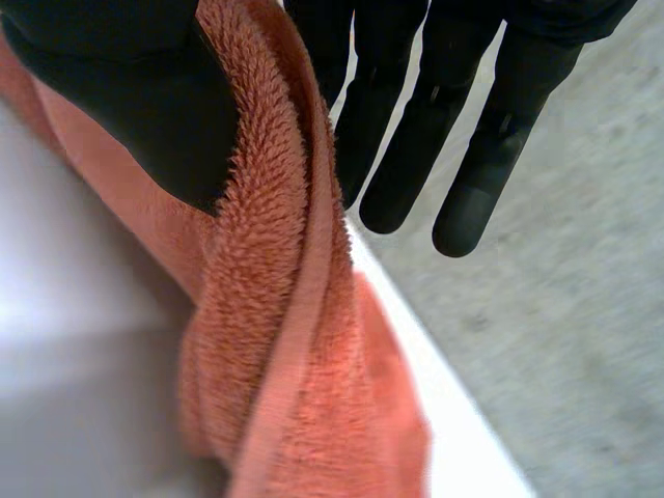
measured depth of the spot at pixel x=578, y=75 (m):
0.517
